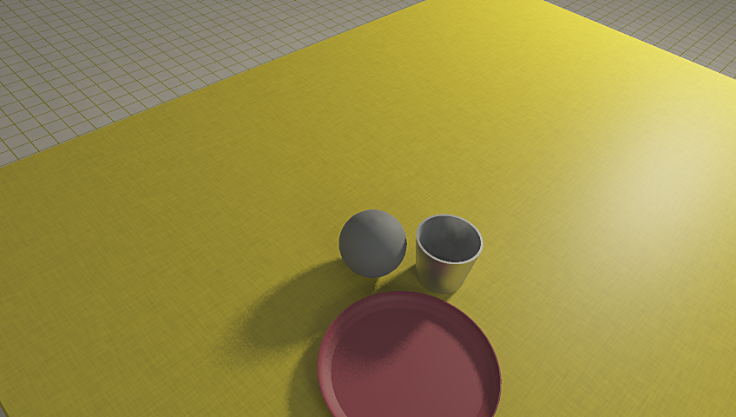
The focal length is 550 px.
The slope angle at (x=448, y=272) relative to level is 82 deg.
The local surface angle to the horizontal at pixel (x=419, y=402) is 0 deg.
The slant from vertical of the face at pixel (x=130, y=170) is 90 deg.
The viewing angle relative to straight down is 46 deg.
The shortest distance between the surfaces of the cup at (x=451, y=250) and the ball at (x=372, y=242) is 0.3 inches.
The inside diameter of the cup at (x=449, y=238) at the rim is 2.4 inches.
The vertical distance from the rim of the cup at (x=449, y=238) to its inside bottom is 2.1 inches.
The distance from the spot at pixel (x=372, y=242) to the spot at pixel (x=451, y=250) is 4.1 inches.
